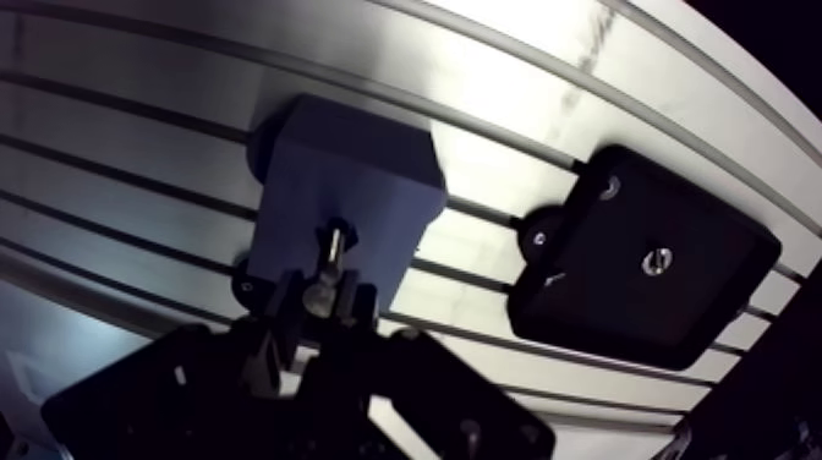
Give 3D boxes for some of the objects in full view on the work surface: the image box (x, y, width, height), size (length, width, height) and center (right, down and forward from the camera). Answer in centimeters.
1. black box: [508, 146, 274, 223], [21.0, 15.2, 2.0], [18.3, 3.7, 31.2] cm

